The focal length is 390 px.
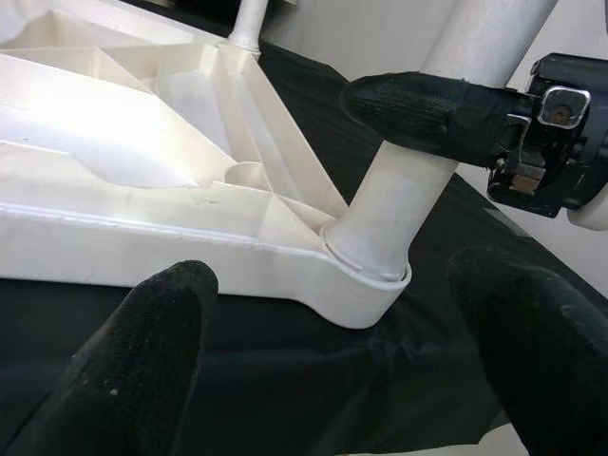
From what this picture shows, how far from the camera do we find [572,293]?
0.228ft

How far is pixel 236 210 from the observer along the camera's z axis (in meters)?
0.18

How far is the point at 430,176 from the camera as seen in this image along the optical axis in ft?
0.57

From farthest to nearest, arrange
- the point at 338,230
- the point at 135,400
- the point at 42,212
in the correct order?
the point at 338,230, the point at 42,212, the point at 135,400

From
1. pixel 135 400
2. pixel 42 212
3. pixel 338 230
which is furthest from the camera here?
pixel 338 230

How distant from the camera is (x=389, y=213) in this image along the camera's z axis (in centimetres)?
19.3

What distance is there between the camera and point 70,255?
0.526 ft

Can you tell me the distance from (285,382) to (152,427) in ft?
0.46

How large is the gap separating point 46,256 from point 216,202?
7.2cm

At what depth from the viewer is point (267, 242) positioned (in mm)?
193

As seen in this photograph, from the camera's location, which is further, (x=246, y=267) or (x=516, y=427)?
(x=246, y=267)

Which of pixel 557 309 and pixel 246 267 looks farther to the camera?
pixel 246 267

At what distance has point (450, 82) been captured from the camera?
0.15 m

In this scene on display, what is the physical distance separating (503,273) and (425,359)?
6.46 inches

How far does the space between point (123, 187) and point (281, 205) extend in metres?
0.07

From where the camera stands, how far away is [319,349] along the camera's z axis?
203mm

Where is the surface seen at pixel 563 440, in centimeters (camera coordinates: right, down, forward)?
(4.1, 3.3, 6.0)

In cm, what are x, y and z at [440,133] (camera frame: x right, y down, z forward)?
(5.4, -3.7, 15.2)

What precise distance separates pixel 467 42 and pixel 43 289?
0.654 feet

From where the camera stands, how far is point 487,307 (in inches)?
3.15

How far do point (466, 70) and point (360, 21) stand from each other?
0.88 m

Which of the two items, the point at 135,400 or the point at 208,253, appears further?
the point at 208,253

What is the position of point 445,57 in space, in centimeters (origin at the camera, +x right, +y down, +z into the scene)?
(5.8, -7.1, 15.9)
